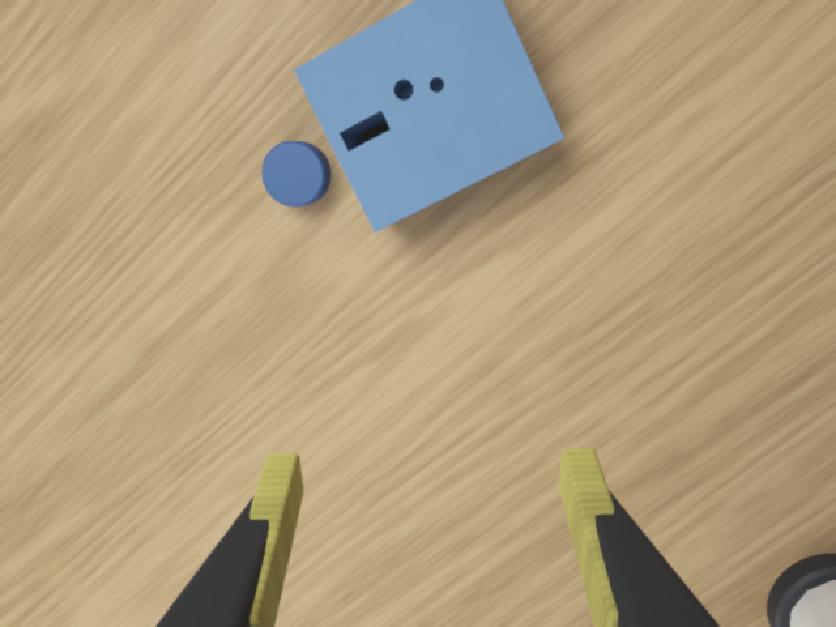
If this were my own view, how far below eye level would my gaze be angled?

~76 degrees

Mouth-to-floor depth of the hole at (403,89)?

~2.0 centimetres

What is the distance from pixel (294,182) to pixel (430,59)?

~12.7 centimetres

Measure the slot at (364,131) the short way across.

~1.3 centimetres

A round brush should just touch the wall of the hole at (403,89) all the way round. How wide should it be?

~1.2 centimetres

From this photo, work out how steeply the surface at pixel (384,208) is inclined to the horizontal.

~0 degrees

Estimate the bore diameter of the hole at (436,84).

~0.9 centimetres

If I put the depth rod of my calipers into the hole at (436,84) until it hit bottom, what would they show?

~1.3 centimetres

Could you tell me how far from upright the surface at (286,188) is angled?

~90 degrees

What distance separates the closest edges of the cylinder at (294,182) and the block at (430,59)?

~1.8 centimetres

